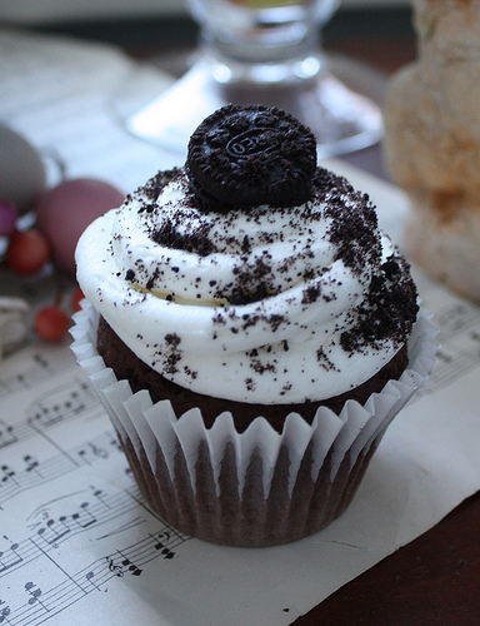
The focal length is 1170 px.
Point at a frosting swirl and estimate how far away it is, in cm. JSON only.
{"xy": [251, 289], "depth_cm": 22.0}
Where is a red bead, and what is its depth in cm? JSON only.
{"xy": [28, 252], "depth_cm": 31.5}
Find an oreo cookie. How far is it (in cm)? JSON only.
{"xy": [250, 159], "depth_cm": 22.3}
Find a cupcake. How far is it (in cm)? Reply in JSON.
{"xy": [249, 331], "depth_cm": 21.5}
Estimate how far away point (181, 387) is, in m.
0.23
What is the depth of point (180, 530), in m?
0.25
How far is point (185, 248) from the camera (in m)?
0.23
